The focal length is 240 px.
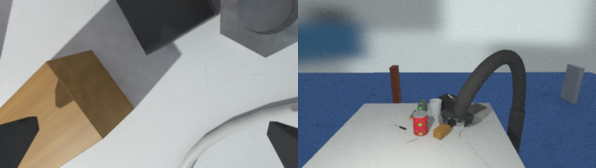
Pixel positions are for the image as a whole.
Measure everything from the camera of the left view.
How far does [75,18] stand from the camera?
0.151 m

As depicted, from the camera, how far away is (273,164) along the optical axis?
13.6cm

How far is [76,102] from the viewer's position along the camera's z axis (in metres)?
0.116

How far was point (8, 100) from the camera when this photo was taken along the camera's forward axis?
13.0 cm

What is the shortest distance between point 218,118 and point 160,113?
0.115ft

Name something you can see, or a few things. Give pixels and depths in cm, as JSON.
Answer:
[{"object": "block", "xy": [165, 20], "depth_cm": 10.0}, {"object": "nut", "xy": [256, 40], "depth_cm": 10.3}]

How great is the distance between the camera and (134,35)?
142 mm

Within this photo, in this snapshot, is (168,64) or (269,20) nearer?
(269,20)

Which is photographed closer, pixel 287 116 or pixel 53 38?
pixel 287 116

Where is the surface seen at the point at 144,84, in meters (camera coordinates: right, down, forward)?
(-0.002, 0.000, 0.148)

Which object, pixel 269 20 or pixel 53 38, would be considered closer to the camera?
pixel 269 20

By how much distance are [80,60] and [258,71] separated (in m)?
0.098

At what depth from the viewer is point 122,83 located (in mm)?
153

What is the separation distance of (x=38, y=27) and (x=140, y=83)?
0.262 feet

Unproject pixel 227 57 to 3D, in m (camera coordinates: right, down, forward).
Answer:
(0.042, -0.014, 0.128)

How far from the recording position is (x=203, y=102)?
0.456ft

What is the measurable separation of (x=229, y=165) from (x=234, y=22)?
0.283 ft

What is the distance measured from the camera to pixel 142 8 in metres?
0.102
